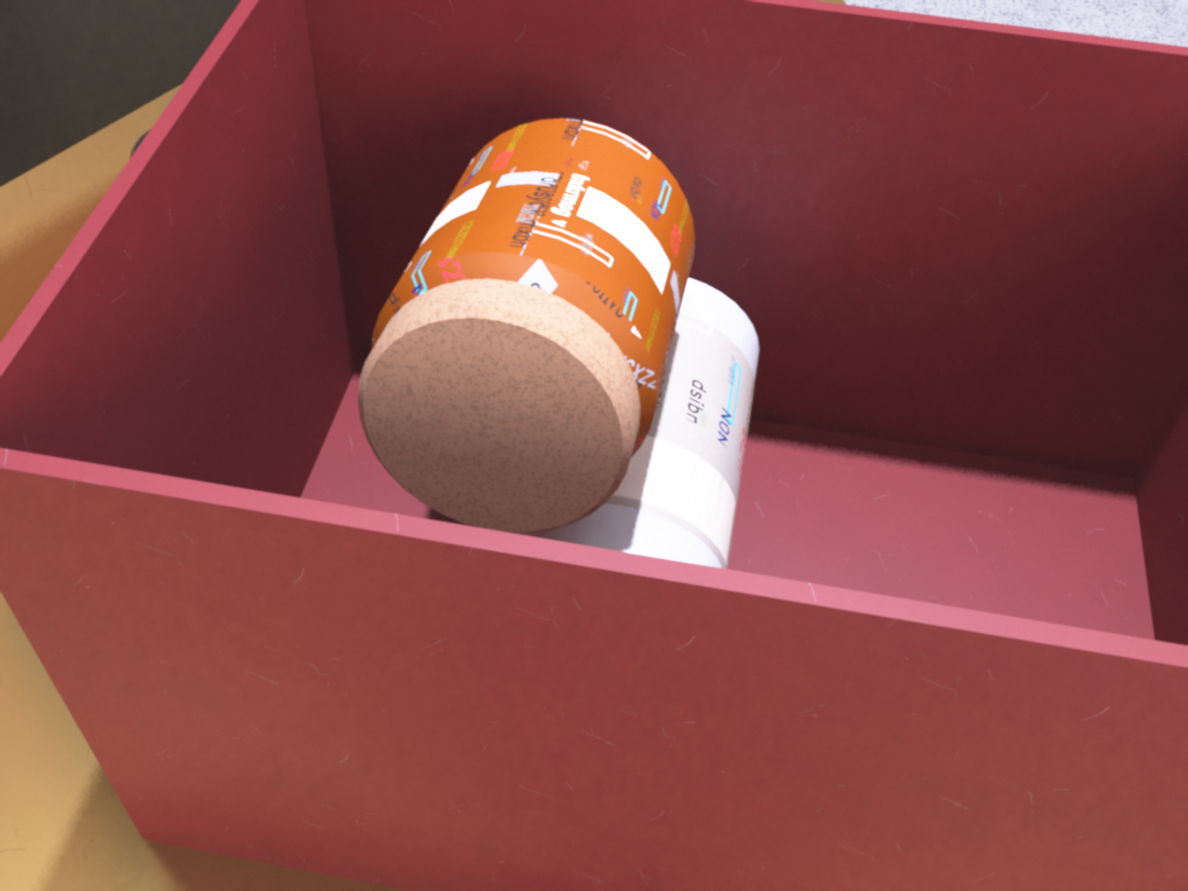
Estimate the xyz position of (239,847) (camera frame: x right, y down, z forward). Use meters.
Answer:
(-0.099, 0.113, 0.351)

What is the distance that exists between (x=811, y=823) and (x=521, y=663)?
0.261ft

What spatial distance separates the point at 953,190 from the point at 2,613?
32.9cm

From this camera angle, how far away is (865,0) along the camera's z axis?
2.49m

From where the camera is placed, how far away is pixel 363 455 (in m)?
0.45

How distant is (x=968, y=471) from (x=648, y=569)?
0.27m

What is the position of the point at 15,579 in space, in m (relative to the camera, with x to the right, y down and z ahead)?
(-0.120, 0.028, 0.260)

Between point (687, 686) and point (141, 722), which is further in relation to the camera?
point (141, 722)

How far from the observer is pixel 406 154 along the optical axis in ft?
1.33

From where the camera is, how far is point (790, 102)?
0.37m

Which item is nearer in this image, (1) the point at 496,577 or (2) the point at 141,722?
(1) the point at 496,577

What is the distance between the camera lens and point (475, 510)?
30.1 centimetres

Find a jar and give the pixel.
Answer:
(532, 330)

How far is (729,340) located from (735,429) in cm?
3.0

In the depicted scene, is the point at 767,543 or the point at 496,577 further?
the point at 767,543

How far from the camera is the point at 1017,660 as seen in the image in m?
0.22

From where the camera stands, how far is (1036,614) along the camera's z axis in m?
0.42

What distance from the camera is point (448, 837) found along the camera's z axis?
1.047ft
